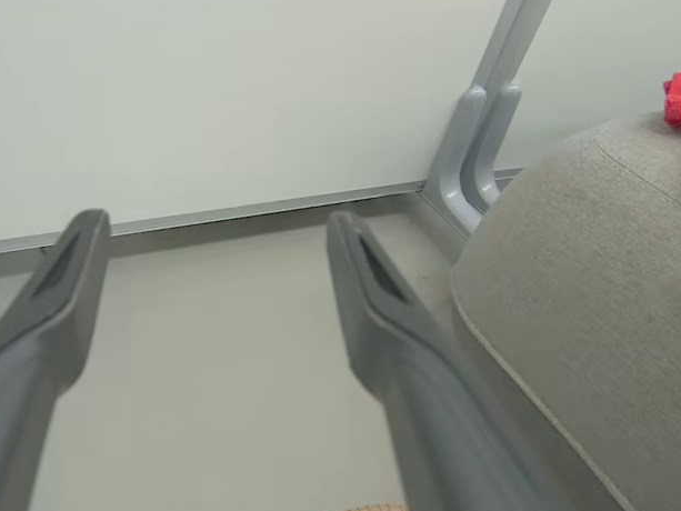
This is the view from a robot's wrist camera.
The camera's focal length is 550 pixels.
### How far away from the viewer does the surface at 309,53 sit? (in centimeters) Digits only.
60.2

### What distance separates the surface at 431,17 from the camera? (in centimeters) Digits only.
65.9

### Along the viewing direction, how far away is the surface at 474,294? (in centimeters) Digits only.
60.1

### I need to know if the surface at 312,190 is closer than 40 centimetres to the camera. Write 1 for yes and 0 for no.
0

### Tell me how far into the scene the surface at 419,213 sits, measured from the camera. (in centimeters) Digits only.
94.1

